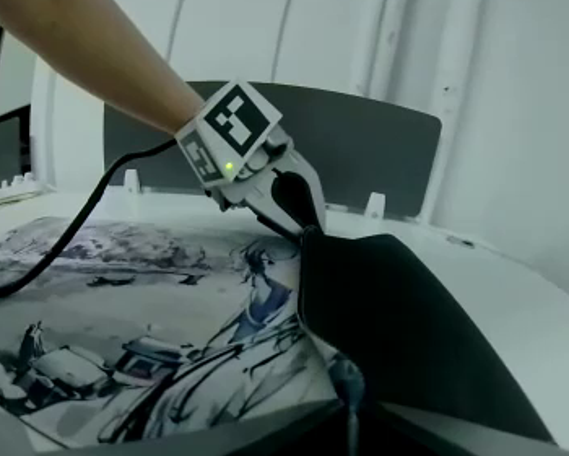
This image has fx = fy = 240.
Report the depth value at point <234, 129>.
Options: 5 in | 9 in
=> 9 in
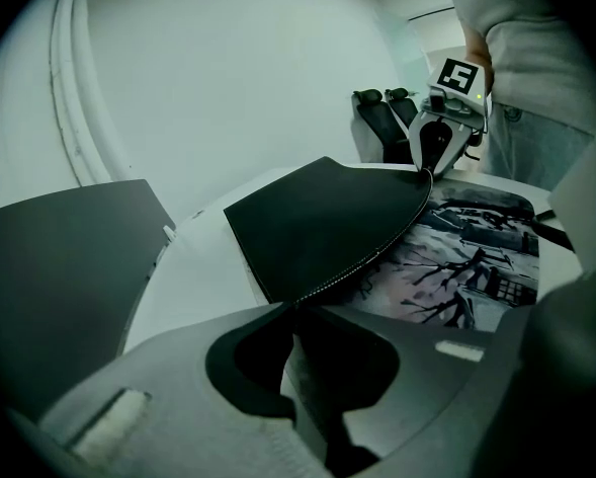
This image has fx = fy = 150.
Report the depth value at the black chair at <382, 121>.
Options: 185 in | 88 in | 42 in
=> 42 in
